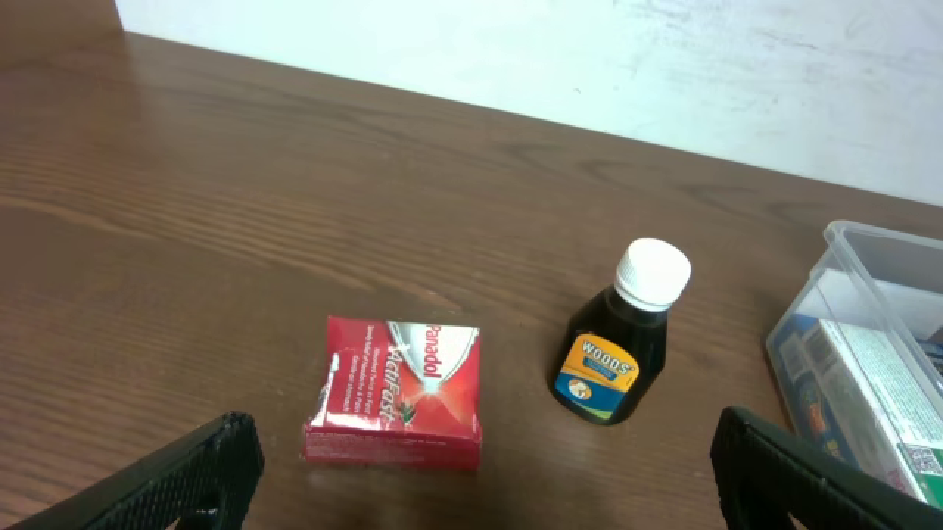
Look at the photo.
- Would taping a card over the right half of the image leave the container at pixel (852, 339) mostly uncovered? Return JSON.
- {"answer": "no"}
- If the camera image were accidentally flipped horizontally once, which side of the gripper would the white cap at pixel (653, 273) be on, right or left? Return JSON.
- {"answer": "left"}
- With columns numbered from the right edge, is the column shift that would bring the container at pixel (852, 339) to the centre negative or positive? Return JSON.
- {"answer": "positive"}
- Nudging the white cap at pixel (653, 273) so it sits nearer the image's vertical centre line means moving it which way, right or left? Return JSON.
- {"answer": "left"}
